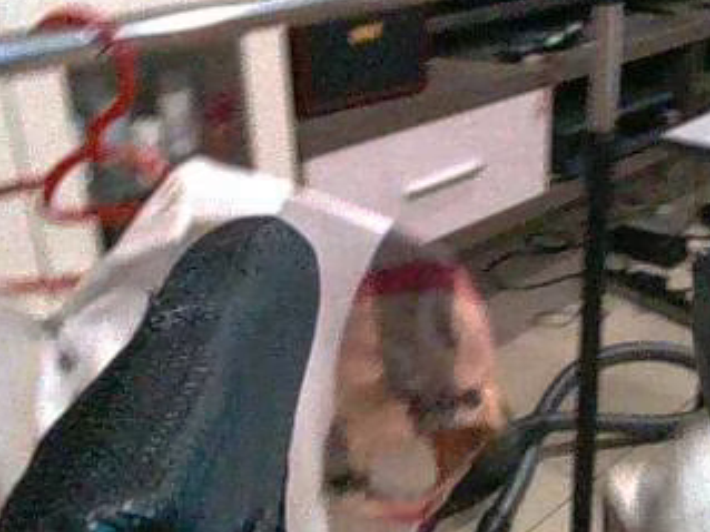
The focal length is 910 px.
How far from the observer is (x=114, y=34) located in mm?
439

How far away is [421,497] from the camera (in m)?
0.554

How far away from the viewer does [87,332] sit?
0.509 m

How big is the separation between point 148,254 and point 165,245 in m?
0.013

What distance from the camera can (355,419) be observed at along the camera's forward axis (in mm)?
535

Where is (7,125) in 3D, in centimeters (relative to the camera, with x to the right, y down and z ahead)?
(-36.3, -14.7, 96.1)

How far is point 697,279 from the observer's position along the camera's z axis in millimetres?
99

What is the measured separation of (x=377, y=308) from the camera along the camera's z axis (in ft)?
1.669

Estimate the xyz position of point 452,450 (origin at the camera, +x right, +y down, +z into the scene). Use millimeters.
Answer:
(58, 108, 532)

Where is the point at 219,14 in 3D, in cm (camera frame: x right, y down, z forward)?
(-7.2, -13.4, 47.8)

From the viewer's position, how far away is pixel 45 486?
0.213ft

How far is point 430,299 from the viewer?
0.502m

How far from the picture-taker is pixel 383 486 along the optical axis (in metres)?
0.552
